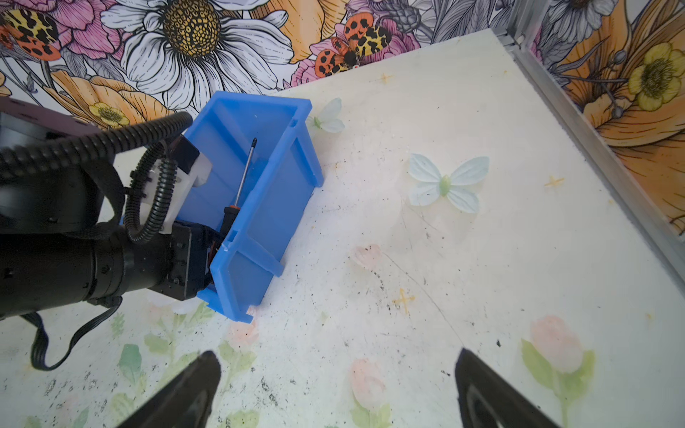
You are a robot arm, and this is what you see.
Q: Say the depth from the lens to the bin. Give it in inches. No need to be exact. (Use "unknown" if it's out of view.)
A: 12
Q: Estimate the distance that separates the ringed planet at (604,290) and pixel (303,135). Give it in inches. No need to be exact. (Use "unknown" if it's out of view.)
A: unknown
